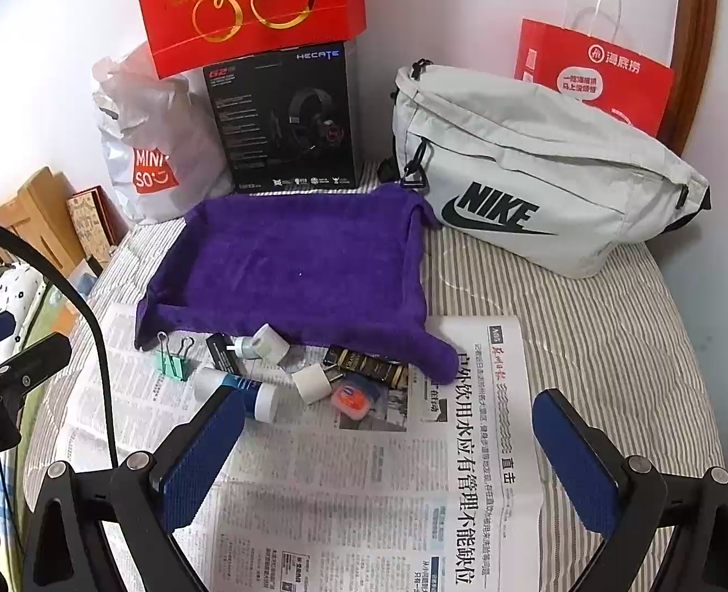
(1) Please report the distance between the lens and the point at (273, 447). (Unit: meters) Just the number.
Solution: 0.275
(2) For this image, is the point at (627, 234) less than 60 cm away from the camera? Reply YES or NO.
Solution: YES
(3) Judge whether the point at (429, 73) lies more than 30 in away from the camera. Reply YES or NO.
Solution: NO
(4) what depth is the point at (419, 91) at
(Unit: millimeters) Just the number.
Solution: 329
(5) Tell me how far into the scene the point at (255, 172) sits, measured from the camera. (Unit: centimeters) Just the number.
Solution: 50.0
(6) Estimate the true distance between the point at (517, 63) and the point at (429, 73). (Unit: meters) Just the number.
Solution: 0.168
